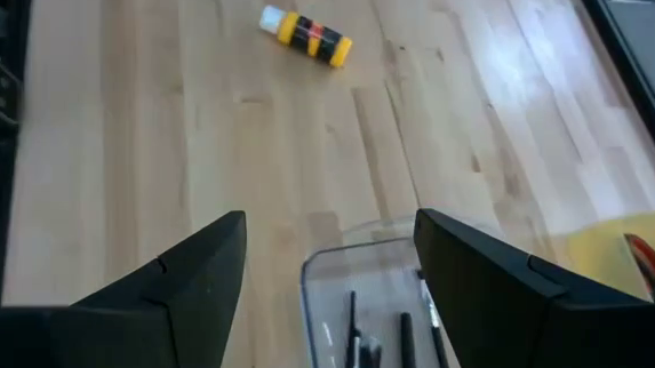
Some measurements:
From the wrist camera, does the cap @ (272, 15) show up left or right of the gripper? left
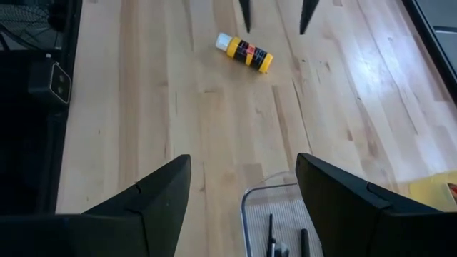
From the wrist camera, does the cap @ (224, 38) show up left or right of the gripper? left
